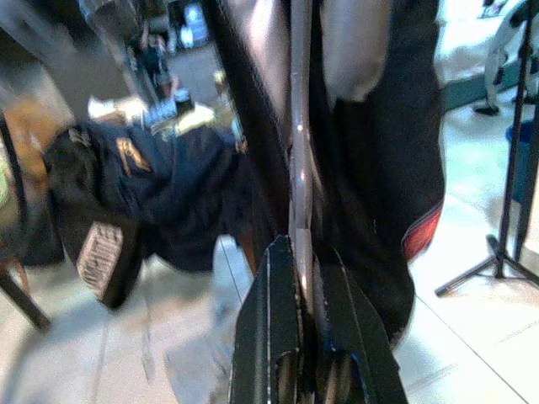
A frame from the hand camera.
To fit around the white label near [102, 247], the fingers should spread six centimetres.
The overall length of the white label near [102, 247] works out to twelve centimetres.
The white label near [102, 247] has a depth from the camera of sixty-two centimetres.
